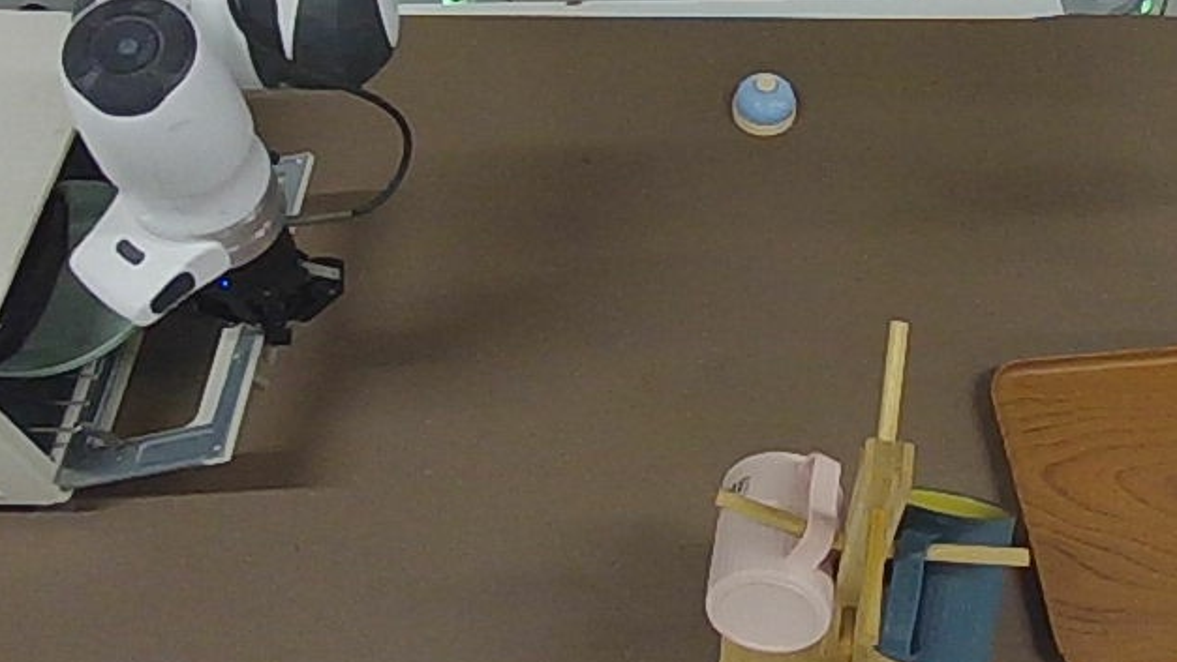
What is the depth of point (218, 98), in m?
0.642
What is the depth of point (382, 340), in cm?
100.6
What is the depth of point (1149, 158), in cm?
113.5
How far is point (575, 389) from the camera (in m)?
0.982
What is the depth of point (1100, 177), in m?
1.122
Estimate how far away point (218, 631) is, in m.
0.858
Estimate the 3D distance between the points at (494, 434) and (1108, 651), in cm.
50.7
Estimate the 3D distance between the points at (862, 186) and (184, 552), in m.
0.660
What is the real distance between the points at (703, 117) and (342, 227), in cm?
36.3
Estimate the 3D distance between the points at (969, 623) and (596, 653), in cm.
30.4
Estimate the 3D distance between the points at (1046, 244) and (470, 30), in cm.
63.4
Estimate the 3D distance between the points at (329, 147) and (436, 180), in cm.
11.9
